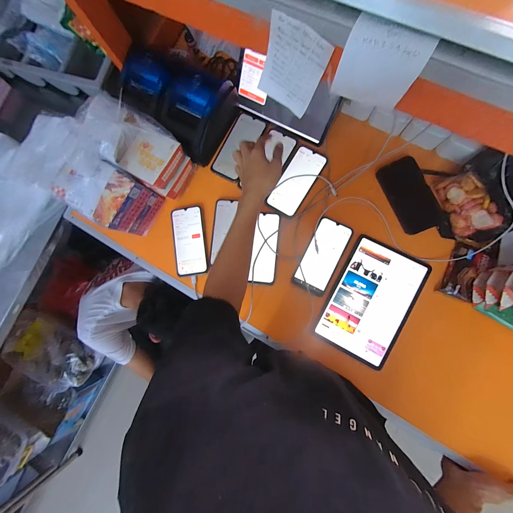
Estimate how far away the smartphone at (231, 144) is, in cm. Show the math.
Edges: (254, 117), (221, 176)
Physical span across the view ~ 16.9 cm
Span in pixels = sqrt((254 - 221)**2 + (176 - 117)**2) = 68 px
Focal length ~ 220 px
Depth = focal length * physical span / span in pixels = 220 * 16.9 / 68 = 54.7 cm
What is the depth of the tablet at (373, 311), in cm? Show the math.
Edges: (396, 250), (345, 353)
Physical span across the view ~ 25.2 cm
Span in pixels = sqrt((396 - 345)**2 + (353 - 250)**2) = 115 px
Depth = focal length * physical span / span in pixels = 220 * 25.2 / 115 = 48.2 cm
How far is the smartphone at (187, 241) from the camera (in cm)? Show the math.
Edges: (185, 207), (192, 275)
Physical span across the view ~ 17.0 cm
Span in pixels = sqrt((192 - 185)**2 + (275 - 207)**2) = 68 px
Depth = focal length * physical span / span in pixels = 220 * 17.0 / 68 = 55.0 cm
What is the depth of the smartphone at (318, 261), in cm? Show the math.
Edges: (338, 223), (306, 288)
Physical span across the view ~ 16.5 cm
Span in pixels = sqrt((338 - 306)**2 + (288 - 223)**2) = 72 px
Depth = focal length * physical span / span in pixels = 220 * 16.5 / 72 = 50.4 cm
